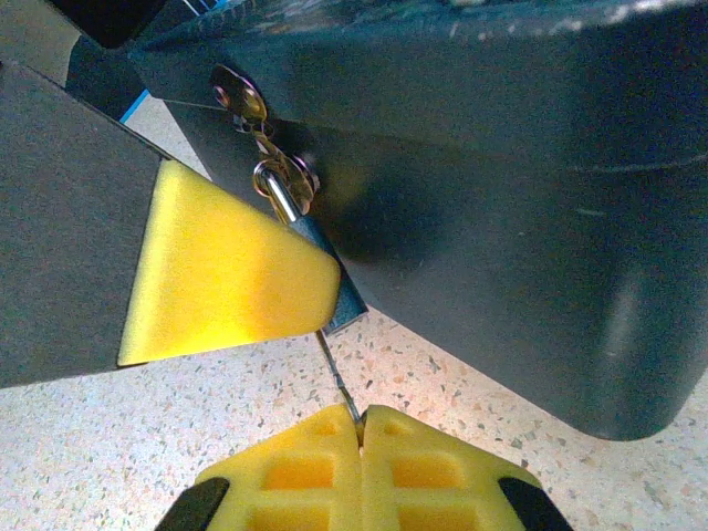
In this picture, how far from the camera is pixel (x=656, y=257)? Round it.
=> 5 centimetres
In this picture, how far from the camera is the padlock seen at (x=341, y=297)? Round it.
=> 9 centimetres
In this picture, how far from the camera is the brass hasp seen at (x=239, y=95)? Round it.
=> 9 centimetres
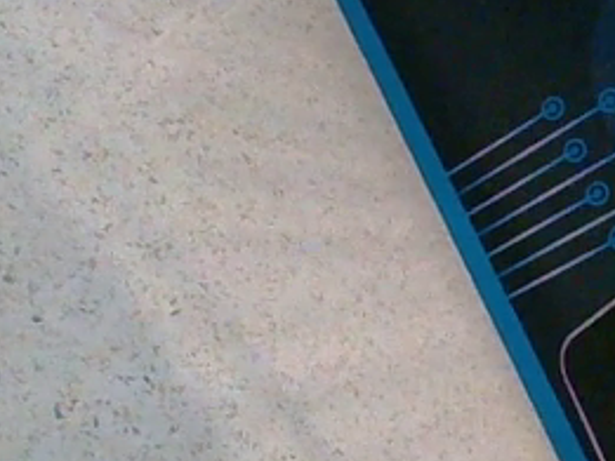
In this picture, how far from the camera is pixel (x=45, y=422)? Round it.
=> 31 centimetres
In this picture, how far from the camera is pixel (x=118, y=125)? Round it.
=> 43 centimetres
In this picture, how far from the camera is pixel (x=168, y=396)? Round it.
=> 36 centimetres
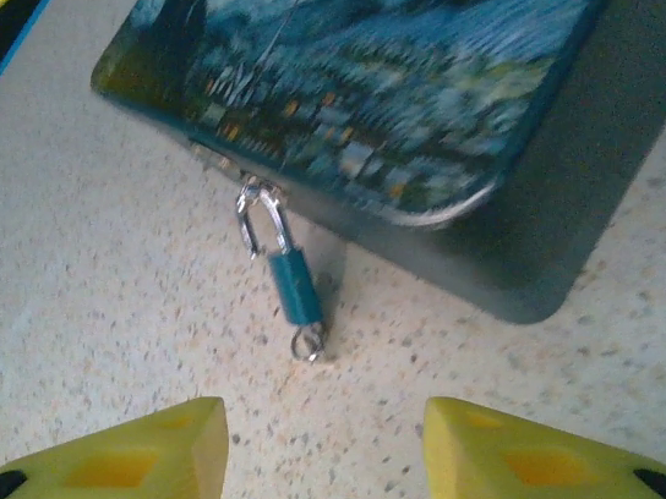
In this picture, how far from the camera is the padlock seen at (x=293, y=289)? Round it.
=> 15 centimetres
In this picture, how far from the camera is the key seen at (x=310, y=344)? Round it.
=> 17 centimetres
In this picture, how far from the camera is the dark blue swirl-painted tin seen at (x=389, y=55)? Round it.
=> 10 centimetres
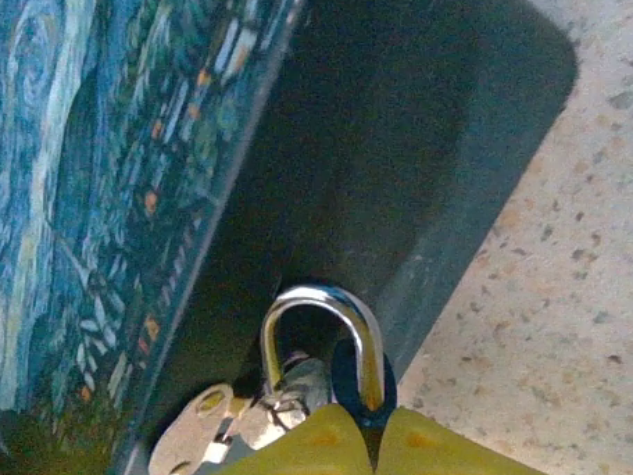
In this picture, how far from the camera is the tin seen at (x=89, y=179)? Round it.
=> 9 centimetres
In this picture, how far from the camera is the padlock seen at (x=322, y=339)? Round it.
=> 10 centimetres
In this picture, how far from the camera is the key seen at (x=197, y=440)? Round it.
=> 9 centimetres
